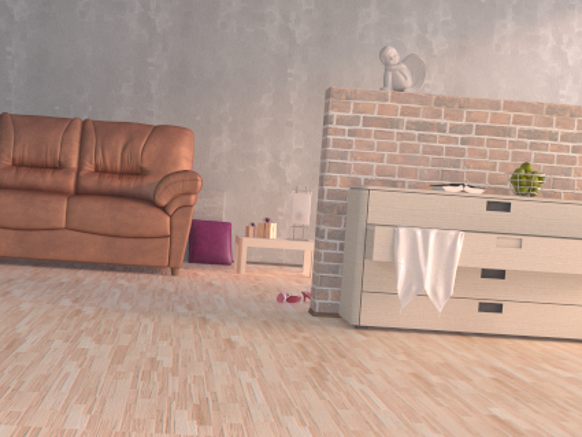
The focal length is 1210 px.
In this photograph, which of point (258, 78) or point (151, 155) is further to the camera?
point (258, 78)

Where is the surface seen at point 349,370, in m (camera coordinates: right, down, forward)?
(0.19, 0.49, 3.92)

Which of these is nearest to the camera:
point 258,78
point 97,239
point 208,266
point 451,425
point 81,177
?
point 451,425

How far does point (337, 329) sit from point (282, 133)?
14.0 feet

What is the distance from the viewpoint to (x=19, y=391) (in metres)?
3.11

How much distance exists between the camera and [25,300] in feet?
17.6

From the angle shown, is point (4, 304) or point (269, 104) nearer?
point (4, 304)

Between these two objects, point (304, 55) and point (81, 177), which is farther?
point (304, 55)

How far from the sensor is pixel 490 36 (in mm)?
9345

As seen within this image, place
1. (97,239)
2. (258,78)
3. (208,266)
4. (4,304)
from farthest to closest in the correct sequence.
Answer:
(258,78) > (208,266) > (97,239) > (4,304)

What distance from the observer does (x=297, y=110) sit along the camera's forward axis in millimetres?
9222

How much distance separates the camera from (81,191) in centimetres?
796

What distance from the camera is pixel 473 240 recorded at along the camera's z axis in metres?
4.97

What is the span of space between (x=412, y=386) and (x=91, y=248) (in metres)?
4.05

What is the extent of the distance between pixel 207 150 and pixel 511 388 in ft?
18.5

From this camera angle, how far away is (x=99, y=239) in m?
7.38

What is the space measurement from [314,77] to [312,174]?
2.41ft

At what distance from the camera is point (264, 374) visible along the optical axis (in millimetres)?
3698

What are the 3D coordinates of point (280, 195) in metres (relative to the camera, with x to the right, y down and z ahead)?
(-0.08, -0.18, 9.23)

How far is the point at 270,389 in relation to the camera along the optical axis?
3.42 metres

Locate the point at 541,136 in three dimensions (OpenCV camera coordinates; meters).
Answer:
(1.16, -0.38, 5.67)

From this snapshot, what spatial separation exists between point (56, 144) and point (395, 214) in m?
3.54

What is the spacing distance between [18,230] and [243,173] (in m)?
2.30
